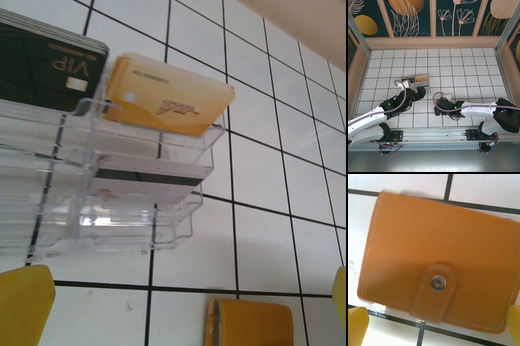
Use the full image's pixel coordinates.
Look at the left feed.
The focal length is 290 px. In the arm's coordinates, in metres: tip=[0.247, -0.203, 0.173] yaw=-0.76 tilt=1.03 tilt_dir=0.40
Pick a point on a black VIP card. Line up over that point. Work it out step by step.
Black VIP card: pixel (24, 61)
Where the gripper would land: (75, 297)
Gap right in the picture: about -0.070 m
Gap up in the picture: about 0.114 m
Picture right, in the arm's axes = (cos(yaw), sin(yaw)) = (cos(-0.76), sin(-0.76)) = (0.725, -0.689)
Picture up, in the arm's axes = (-sin(yaw), cos(yaw)) = (0.689, 0.725)
Move = gap right * picture right + gap up * picture up = -0.070 * (0.725, -0.689) + 0.114 * (0.689, 0.725) = (0.028, 0.131) m
Target = tip + move = (0.247, -0.203) + (0.028, 0.131) = (0.275, -0.072) m
Length of the move = sqrt(0.028^2 + 0.131^2) = 0.134 m
Already lined up (within 0.02 m)? 0.134 >= 0.02, so no
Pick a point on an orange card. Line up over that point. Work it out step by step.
Orange card: pixel (165, 93)
Where the gripper would land: (75, 297)
Gap right in the picture: about 0.015 m
Gap up in the picture: about 0.128 m
Picture right, in the arm's axes = (cos(yaw), sin(yaw)) = (cos(-0.76), sin(-0.76)) = (0.725, -0.689)
Picture up, in the arm's axes = (-sin(yaw), cos(yaw)) = (0.689, 0.725)
Move = gap right * picture right + gap up * picture up = 0.015 * (0.725, -0.689) + 0.128 * (0.689, 0.725) = (0.099, 0.082) m
Target = tip + move = (0.247, -0.203) + (0.099, 0.082) = (0.346, -0.121) m
Length of the move = sqrt(0.099^2 + 0.082^2) = 0.129 m
Already lined up (within 0.02 m)? 0.129 >= 0.02, so no
